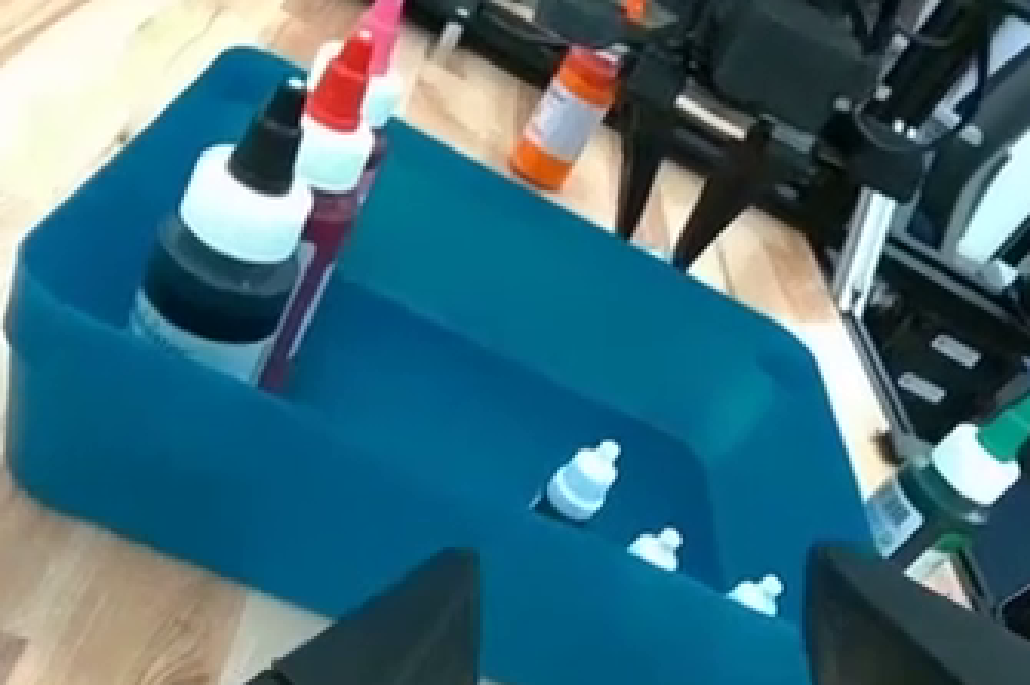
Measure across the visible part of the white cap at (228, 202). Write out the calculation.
Physical span ≈ 2.7 cm
Endpoints: (189, 186), (303, 233)
Span in the image = √((303 - 189)² + (233 - 186)²) = 123 px
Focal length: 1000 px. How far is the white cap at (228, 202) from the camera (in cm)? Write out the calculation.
Depth = focal length · physical span / span in the image = 1000 · 2.7 / 123 = 22.0 cm
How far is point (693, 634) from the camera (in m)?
0.268
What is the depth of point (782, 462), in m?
0.386
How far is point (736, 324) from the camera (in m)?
0.416
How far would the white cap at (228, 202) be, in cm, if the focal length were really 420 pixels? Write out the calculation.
Depth = focal length · physical span / span in the image = 420 · 2.7 / 123 = 9.2 cm
